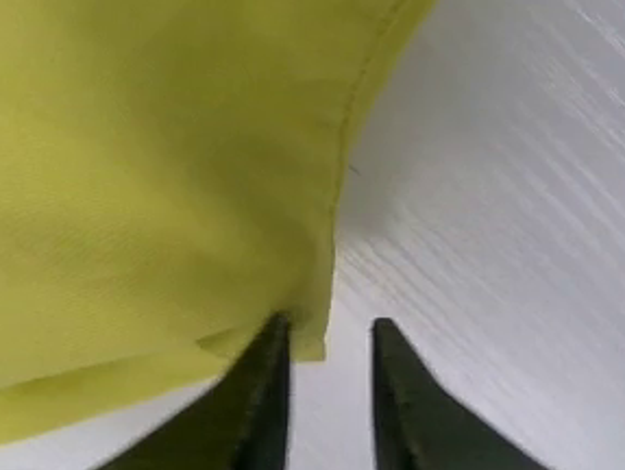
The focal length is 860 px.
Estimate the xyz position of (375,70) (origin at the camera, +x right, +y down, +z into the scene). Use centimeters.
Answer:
(1.3, -3.3, 16.9)

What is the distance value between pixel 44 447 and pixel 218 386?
0.154 m

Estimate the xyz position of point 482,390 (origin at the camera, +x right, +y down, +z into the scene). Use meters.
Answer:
(0.039, 0.036, 0.196)

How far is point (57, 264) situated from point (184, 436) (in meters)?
0.111

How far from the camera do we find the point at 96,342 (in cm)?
20.1

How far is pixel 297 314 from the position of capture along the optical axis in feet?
0.630

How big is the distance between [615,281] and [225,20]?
9.6cm

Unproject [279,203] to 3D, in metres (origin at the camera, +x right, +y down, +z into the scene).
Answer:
(-0.007, -0.007, 0.182)

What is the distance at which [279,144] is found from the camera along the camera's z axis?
0.177 m

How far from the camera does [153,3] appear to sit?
166 mm

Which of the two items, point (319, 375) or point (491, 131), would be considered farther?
point (319, 375)

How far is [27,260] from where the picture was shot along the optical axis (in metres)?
0.194

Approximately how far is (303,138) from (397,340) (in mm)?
63

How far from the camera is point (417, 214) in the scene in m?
0.182

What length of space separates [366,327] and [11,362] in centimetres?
8.7

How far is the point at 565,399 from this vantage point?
0.191 metres

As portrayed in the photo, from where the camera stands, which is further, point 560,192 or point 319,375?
point 319,375

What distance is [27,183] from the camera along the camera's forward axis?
0.185m

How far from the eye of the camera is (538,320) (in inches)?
7.27

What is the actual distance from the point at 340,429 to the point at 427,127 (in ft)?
0.272
